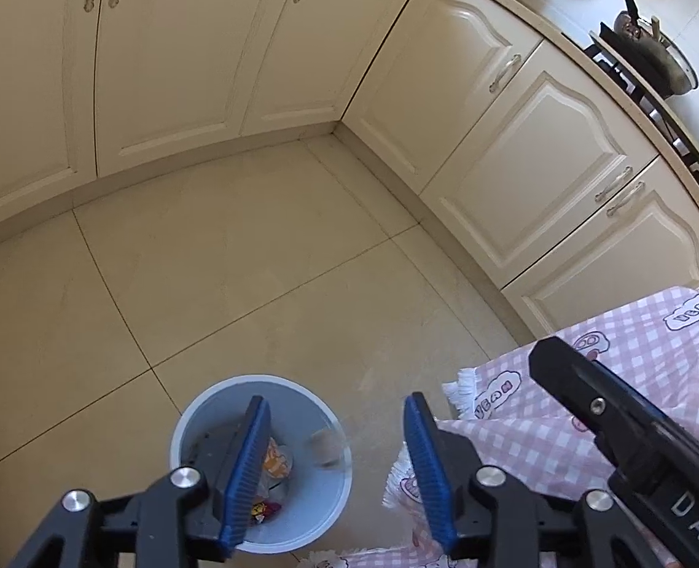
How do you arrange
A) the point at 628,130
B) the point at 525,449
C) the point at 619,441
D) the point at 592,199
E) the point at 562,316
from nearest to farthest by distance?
the point at 619,441 → the point at 525,449 → the point at 628,130 → the point at 592,199 → the point at 562,316

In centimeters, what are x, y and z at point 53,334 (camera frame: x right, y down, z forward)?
(-62.2, 9.6, 61.3)

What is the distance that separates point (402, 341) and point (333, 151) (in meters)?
0.74

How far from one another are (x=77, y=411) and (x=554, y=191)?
1.26 meters

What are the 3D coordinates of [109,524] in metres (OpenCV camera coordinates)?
(-0.051, 0.050, 0.056)

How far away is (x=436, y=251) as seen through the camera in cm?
126.0

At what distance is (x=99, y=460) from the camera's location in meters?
0.54

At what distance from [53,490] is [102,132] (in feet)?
2.48

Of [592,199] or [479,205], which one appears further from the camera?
[479,205]

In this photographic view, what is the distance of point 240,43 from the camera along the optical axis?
0.74 meters

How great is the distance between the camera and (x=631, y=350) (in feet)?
1.03

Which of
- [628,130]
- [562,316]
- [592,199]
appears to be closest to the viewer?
[628,130]

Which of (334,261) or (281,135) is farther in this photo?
(281,135)

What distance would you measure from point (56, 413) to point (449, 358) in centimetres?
99.4

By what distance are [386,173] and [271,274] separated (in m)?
0.61

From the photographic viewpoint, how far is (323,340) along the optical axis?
897mm

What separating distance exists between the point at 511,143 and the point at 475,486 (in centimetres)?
107.2

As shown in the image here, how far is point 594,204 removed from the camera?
84.6cm

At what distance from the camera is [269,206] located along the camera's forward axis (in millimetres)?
1052

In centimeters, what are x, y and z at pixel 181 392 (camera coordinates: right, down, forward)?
(-34.0, 21.6, 68.9)

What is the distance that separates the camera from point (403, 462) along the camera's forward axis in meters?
0.46

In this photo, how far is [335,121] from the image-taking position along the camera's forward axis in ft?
4.35

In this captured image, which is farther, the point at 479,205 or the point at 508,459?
the point at 479,205
